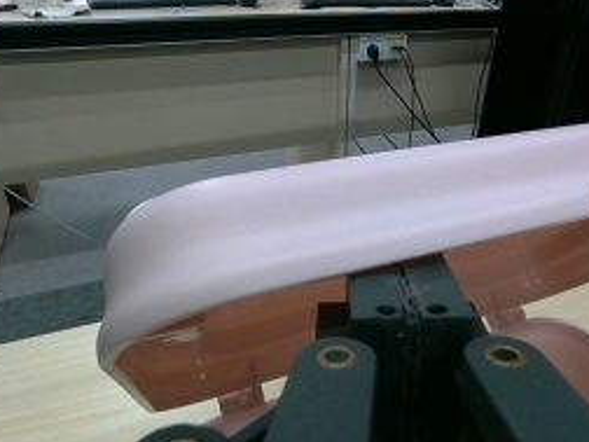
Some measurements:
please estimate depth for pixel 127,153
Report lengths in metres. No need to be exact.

1.55 metres

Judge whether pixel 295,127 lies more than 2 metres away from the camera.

No

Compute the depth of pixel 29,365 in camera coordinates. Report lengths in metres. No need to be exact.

0.43 metres

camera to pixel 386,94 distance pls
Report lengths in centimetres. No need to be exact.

168 centimetres

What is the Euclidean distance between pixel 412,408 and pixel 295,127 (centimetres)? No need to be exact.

162 centimetres

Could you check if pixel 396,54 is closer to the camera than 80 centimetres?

No

